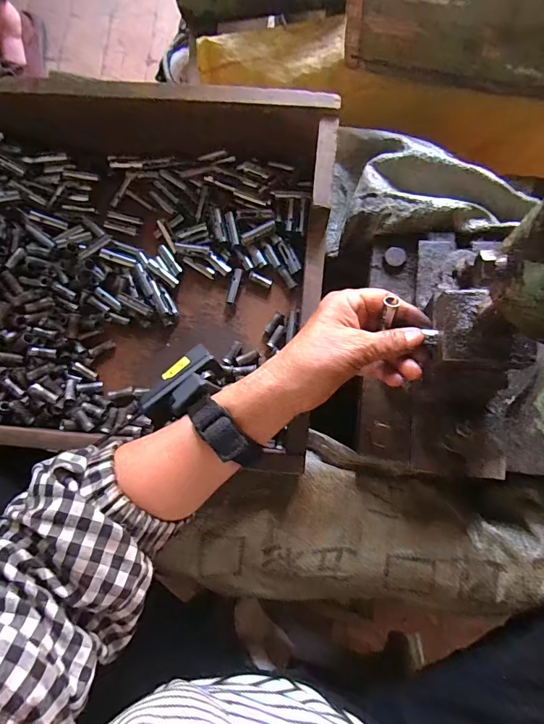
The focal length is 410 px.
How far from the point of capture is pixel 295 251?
0.418 metres

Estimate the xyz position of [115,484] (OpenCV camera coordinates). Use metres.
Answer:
(-0.109, 0.085, 0.284)

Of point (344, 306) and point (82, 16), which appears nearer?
point (344, 306)

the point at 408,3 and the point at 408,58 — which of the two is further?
the point at 408,58

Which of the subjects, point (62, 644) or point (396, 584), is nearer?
point (62, 644)

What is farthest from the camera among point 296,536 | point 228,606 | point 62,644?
point 228,606

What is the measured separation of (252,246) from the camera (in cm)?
42.1

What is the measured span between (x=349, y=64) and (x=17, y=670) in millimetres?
613

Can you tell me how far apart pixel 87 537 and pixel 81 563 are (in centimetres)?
1.5

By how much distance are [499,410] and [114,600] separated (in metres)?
0.324

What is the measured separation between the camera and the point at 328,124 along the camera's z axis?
1.197 ft

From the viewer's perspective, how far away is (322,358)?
0.290 metres

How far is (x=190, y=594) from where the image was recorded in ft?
1.666

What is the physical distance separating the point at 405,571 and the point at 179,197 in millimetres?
434

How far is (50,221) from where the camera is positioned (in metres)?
0.434

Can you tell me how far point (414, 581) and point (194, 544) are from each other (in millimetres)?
208

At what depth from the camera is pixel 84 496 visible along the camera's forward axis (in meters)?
0.280

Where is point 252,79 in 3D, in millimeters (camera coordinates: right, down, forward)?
(-24, -351, 507)

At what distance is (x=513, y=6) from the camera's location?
14.63 inches

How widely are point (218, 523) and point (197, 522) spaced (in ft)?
0.073

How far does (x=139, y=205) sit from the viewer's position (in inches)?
17.43

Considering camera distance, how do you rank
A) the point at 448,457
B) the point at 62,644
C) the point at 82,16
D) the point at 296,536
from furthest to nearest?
1. the point at 82,16
2. the point at 296,536
3. the point at 448,457
4. the point at 62,644

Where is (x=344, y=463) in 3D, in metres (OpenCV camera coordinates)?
(0.072, 0.101, 0.405)
